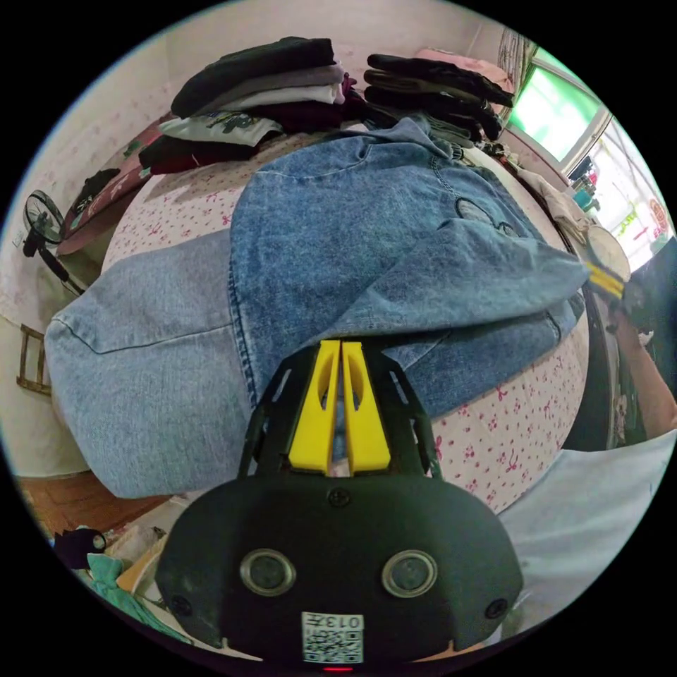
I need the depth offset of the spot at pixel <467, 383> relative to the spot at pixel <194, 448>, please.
68 mm.

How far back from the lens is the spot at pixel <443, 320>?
176 mm.

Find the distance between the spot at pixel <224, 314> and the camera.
167 mm.

